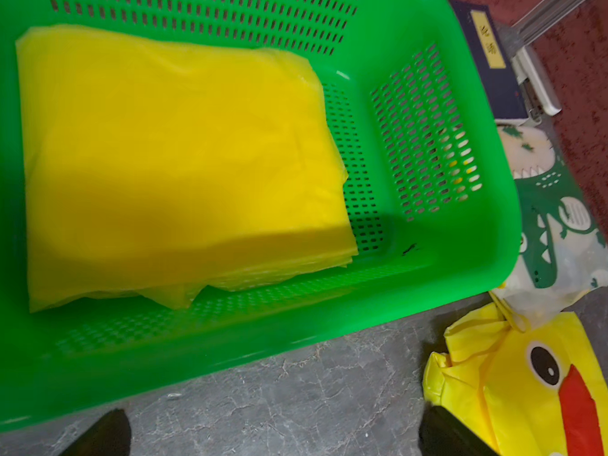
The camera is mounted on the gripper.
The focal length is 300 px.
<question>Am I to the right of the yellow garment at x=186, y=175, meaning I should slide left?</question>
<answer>Yes.</answer>
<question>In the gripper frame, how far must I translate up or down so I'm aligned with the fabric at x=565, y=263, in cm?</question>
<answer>8 cm down.</answer>
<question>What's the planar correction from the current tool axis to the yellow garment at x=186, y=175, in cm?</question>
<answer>6 cm left, 4 cm up.</answer>
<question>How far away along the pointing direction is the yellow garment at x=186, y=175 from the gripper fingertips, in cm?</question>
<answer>14 cm.</answer>
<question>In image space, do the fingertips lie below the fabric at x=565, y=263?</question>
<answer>Yes.</answer>
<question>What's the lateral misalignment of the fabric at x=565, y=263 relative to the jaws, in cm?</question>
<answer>33 cm right.</answer>
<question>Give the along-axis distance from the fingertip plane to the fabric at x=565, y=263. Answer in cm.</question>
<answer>24 cm.</answer>
